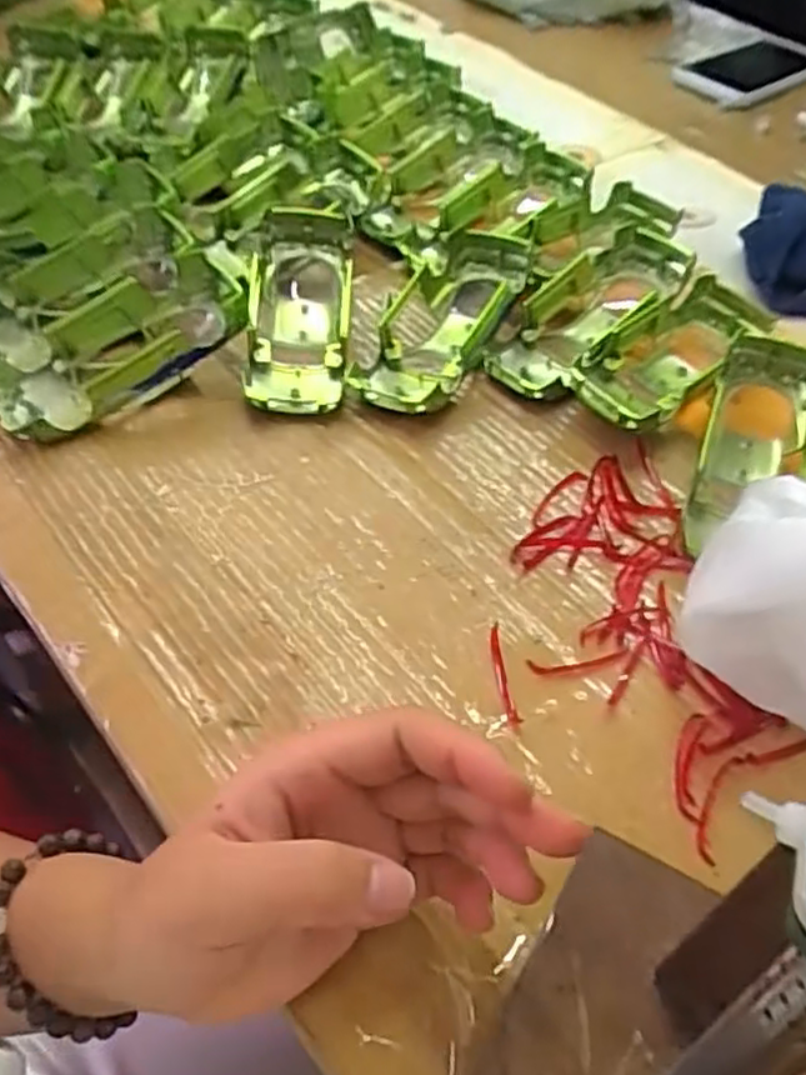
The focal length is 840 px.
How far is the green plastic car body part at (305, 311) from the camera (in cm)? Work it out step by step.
Opposite edges: (305, 208), (293, 416)
Actual span ≈ 11.7 cm
Apparent span = √((305 - 293)² + (416 - 208)²) = 208 px
Depth = focal length · actual span / apparent span = 840 · 11.7 / 208 = 47.2 cm
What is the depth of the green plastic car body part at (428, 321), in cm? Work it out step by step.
Opposite edges: (493, 231), (388, 412)
Actual span ≈ 11.6 cm
Apparent span = √((493 - 388)² + (412 - 231)²) = 209 px
Depth = focal length · actual span / apparent span = 840 · 11.6 / 209 = 46.6 cm
